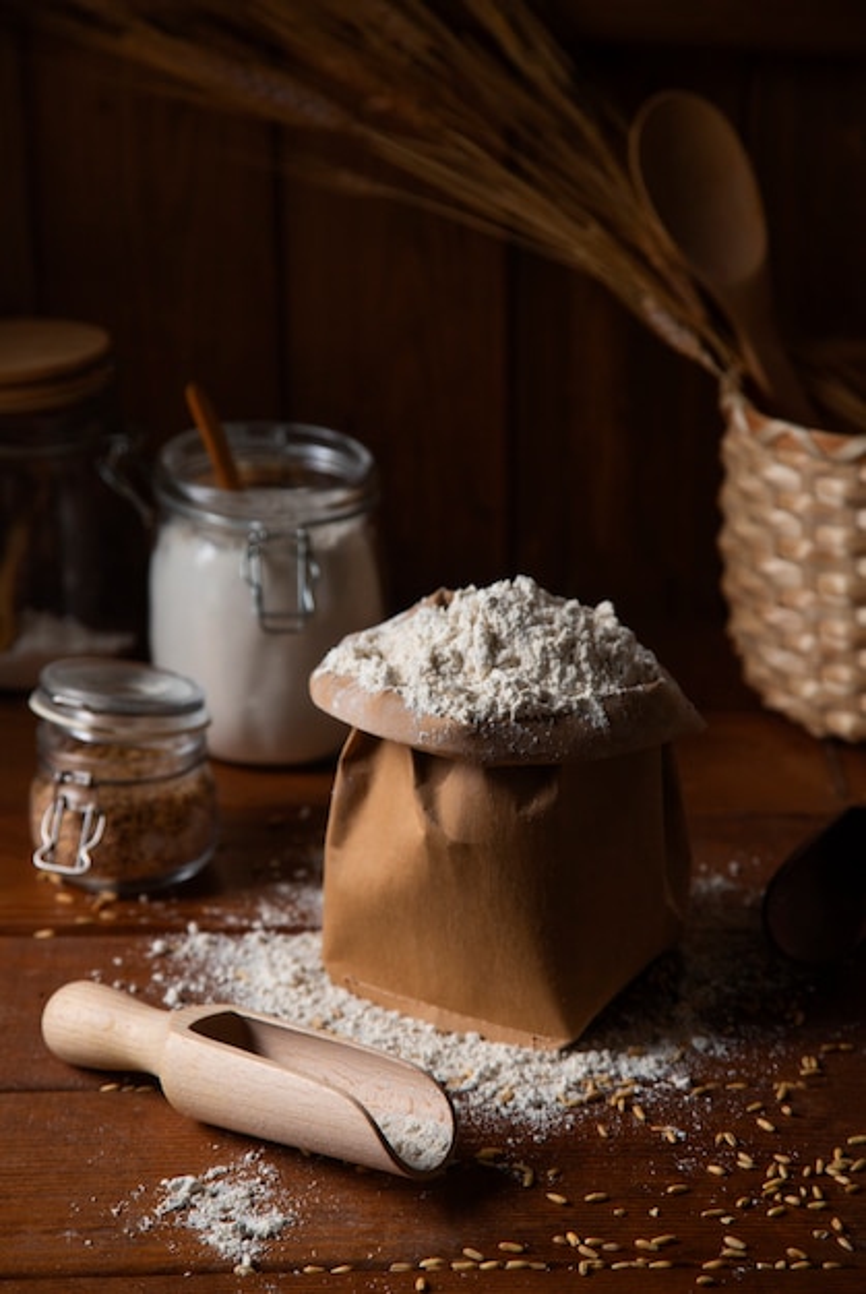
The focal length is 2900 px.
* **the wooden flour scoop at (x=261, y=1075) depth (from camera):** 0.943 metres.
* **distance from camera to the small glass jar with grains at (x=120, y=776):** 1.093 metres.
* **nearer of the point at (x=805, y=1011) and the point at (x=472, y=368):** The point at (x=805, y=1011).
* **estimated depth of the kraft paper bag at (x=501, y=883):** 0.986 metres.
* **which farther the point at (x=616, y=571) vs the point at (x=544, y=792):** The point at (x=616, y=571).
